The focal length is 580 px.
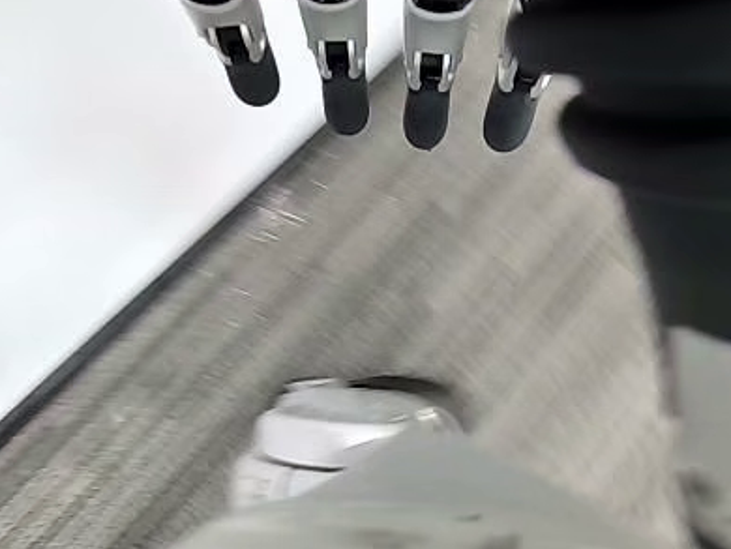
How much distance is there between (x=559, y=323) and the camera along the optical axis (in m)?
0.62

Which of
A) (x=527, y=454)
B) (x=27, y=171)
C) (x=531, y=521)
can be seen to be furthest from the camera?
(x=527, y=454)

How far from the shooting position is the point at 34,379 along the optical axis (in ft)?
1.80

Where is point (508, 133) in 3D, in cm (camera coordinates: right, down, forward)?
(4.0, -3.9, 16.2)

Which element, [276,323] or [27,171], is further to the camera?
[276,323]

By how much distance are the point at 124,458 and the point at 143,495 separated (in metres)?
0.04

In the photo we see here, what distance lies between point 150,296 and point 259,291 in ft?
0.33

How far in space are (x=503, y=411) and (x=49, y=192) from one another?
0.45 meters

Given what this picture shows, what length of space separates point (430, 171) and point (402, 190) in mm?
39

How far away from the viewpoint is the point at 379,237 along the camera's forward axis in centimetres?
60.8

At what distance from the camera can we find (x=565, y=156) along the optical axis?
66.0 centimetres

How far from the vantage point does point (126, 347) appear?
0.56 metres

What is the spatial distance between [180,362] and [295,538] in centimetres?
45.6

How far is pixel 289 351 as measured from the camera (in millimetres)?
572

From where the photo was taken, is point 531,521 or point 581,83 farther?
point 531,521

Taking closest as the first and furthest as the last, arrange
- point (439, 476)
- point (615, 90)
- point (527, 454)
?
point (615, 90) → point (439, 476) → point (527, 454)

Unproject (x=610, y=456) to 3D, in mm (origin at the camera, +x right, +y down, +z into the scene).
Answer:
(256, 190, 601)

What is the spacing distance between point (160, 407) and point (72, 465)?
3.66 inches

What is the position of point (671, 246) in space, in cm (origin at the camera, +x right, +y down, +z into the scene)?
(3.4, -0.3, 6.5)

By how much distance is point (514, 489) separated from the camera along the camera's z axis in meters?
0.16

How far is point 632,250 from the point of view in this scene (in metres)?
0.65

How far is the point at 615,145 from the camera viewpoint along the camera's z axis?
0.208 ft

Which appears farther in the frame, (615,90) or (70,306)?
(70,306)
